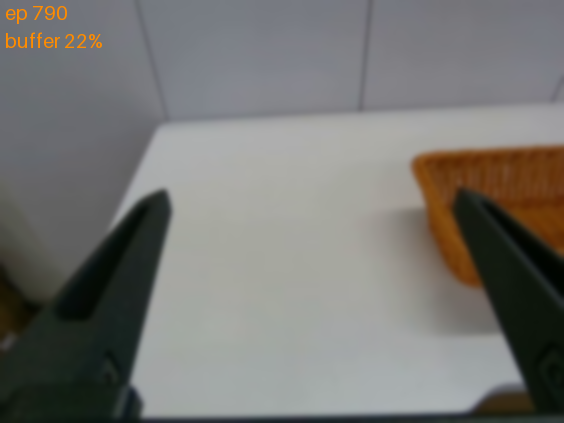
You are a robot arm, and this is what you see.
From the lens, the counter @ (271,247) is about 49.7 centimetres away.
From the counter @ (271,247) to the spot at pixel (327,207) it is 11.2 centimetres.
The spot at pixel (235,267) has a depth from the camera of 47.2 centimetres.
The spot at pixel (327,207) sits 55.5 centimetres from the camera.
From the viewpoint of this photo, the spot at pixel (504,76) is 75.7 centimetres away.
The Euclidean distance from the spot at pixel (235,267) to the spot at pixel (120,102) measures 49.9 centimetres.
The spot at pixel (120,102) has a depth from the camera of 77.5 centimetres.
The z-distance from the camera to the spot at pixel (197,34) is 69.2 centimetres.
